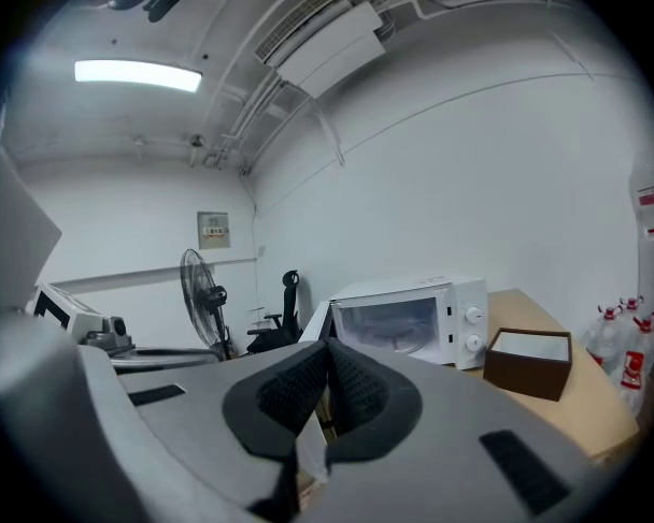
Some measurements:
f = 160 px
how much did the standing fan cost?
Can't tell its price from a photo.
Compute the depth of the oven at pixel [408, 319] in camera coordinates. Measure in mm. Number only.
647
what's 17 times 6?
102
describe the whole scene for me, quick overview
A fisheye view of a plain room with white walls, with a grey and black gripper across the bottom. A white microwave and a brown box with a pale top sit on a light wood table, with clear plastic bottles with red caps off to the right. Further back there's a black standing fan and a black office chair, with a lit ceiling light and an air-con style unit overhead.
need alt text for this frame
Wrist-camera fisheye view of a white microwave and a brown box on a wooden table in a white-walled room.
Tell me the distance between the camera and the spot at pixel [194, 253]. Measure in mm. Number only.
967
